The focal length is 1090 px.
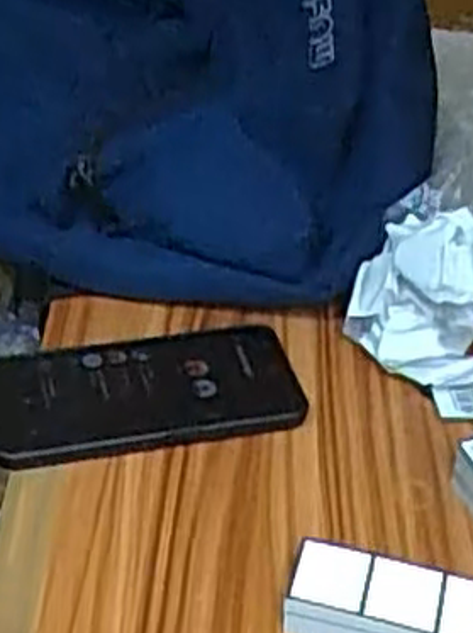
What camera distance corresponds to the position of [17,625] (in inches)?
19.27

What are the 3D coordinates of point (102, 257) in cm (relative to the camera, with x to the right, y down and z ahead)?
(-8.2, -3.5, 66.8)

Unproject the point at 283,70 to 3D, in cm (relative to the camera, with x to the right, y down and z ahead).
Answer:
(3.2, -16.7, 77.8)

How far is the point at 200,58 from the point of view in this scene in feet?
2.585

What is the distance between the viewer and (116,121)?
0.708 m

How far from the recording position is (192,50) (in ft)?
2.657

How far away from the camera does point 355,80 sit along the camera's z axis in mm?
794

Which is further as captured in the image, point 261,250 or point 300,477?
point 261,250

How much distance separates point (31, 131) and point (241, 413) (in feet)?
0.906

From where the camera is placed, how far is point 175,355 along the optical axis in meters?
0.617

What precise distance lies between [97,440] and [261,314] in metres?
0.151

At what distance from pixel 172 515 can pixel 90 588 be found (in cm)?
6.2

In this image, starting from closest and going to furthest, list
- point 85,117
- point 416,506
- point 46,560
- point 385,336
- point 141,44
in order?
point 46,560
point 416,506
point 385,336
point 85,117
point 141,44

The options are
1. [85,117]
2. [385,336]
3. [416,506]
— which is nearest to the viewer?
[416,506]

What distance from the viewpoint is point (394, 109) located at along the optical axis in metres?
0.794

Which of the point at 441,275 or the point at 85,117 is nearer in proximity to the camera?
the point at 441,275

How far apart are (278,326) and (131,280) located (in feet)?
0.312

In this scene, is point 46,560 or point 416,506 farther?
point 416,506

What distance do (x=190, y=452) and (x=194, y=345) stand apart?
7.9 centimetres

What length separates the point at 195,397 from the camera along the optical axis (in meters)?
0.594

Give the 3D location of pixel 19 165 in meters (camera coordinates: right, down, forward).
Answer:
(-0.143, -0.098, 0.728)

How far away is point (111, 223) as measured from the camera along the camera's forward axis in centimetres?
66.2

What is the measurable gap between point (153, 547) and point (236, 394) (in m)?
0.108
